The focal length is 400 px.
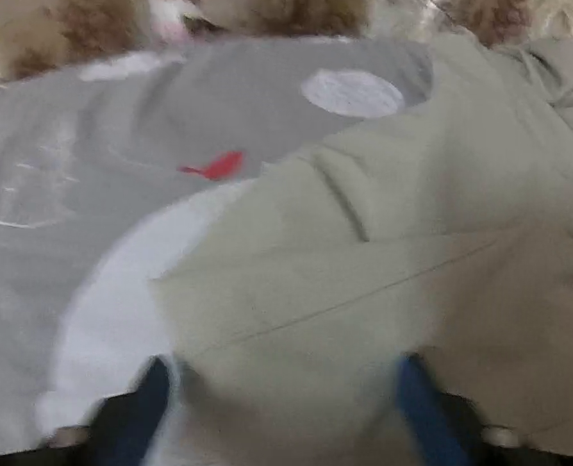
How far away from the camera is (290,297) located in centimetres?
12.5

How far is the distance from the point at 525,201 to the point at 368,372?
10.5 cm

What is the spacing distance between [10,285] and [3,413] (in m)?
0.059

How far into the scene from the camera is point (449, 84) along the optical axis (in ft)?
0.625

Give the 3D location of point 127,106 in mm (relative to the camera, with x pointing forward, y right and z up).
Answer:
(222, -98, 80)

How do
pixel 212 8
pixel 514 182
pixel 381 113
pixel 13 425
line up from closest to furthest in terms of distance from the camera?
pixel 13 425 < pixel 514 182 < pixel 381 113 < pixel 212 8

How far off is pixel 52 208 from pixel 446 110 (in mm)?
203

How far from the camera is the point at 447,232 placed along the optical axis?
5.46 inches

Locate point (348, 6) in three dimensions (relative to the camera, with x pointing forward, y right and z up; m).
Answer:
(0.377, 0.068, 0.249)

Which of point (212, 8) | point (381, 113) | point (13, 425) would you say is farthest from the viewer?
point (212, 8)

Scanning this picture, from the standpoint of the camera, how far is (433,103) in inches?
7.17

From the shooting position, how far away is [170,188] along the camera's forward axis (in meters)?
0.180

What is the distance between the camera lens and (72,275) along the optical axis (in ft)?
0.494

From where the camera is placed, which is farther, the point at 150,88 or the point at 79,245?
the point at 150,88

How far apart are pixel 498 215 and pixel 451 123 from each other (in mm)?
54

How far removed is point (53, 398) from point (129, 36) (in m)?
0.376

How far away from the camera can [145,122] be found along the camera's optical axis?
8.30 inches

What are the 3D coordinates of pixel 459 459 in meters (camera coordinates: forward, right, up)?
(0.066, 0.036, -0.047)

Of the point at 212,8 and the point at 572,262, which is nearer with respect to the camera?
the point at 572,262

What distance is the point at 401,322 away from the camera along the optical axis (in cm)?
12.0

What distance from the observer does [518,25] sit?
401 millimetres

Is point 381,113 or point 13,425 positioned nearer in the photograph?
point 13,425

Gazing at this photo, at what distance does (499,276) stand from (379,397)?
0.201ft
